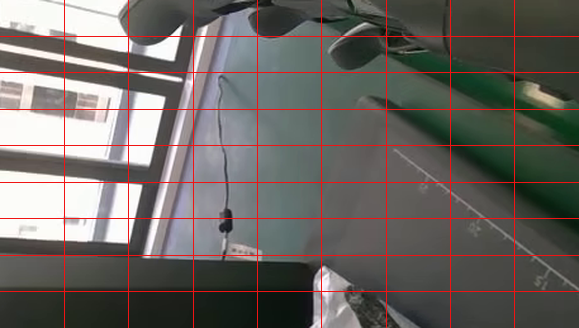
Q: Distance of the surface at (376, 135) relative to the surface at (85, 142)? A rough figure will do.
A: About 2.9 metres
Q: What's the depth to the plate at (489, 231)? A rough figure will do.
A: About 0.3 metres
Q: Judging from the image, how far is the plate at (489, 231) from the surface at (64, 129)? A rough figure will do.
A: About 3.0 metres
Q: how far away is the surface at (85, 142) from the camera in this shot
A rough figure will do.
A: About 3.0 metres
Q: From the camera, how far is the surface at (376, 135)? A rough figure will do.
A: About 0.4 metres
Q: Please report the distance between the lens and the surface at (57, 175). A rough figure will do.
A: About 3.0 metres
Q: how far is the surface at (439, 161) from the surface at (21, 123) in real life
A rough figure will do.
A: About 2.9 metres
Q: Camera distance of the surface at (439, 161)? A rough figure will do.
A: About 0.3 metres
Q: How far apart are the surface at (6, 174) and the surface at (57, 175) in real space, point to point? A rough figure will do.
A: About 0.3 metres
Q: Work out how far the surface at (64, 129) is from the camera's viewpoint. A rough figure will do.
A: About 2.9 metres
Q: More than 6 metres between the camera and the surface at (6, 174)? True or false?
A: False
